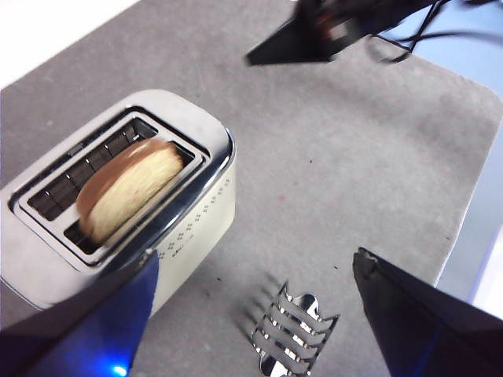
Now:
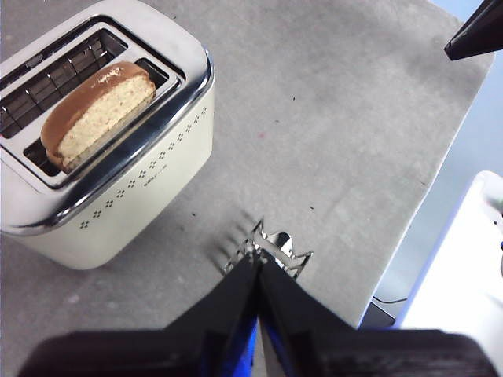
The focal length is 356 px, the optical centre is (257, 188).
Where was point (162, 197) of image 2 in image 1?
[188, 265]
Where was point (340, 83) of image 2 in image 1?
[354, 144]
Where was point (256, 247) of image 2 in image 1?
[282, 311]
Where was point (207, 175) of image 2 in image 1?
[230, 239]
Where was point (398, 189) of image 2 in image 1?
[422, 245]
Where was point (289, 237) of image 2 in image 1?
[315, 299]
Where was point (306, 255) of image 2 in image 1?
[333, 318]
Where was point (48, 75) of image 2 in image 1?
[87, 160]
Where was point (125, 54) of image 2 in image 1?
[155, 138]
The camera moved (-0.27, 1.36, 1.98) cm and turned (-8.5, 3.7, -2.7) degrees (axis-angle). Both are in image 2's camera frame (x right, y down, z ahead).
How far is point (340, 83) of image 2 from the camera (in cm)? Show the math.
Match in image 1: (354, 144)
Lens distortion: small
Corrected for the turn = (354, 144) rotated by (8.5, -3.7, 2.7) degrees = (335, 94)
Shift in y = 94 - 83 = 11 px
Pixels from centre = 94 - 188 = -94 px
Depth = (focal length * move down - pixels from centre * move ahead) / shift = (356 * 1.36 - (-94) * 1.98) / 11 = (484.16 - (-186.12)) / 11 = 670.28 / 11 = 60.9 cm
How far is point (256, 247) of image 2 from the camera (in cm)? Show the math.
Match in image 1: (282, 311)
Lens distortion: small
Corrected for the turn = (282, 311) rotated by (8.5, -3.7, 2.7) degrees = (254, 255)
Shift in y = 255 - 247 = 8 px, too small to triangulate
Estimated depth ≈ 47.9 cm
